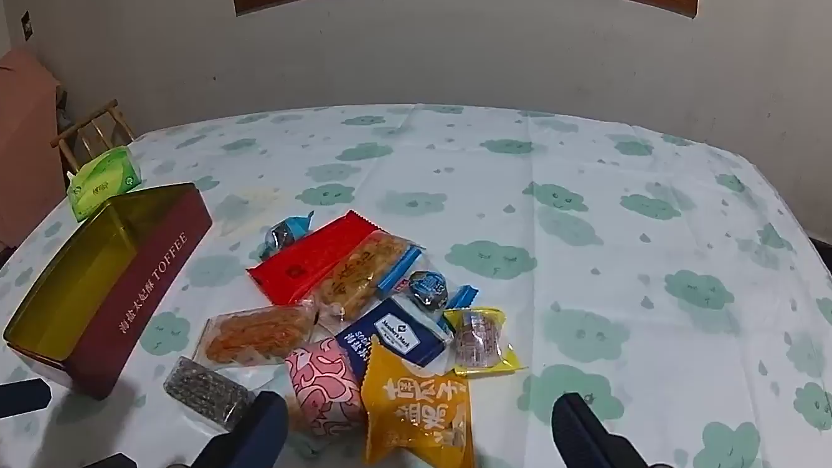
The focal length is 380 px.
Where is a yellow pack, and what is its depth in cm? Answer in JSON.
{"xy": [419, 412], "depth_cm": 18.3}
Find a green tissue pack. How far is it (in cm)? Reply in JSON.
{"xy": [111, 173], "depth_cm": 44.7}
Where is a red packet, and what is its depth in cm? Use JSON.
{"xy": [291, 272], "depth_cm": 28.6}
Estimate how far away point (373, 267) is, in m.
0.269
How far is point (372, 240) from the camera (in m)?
0.292
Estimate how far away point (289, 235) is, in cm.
30.7
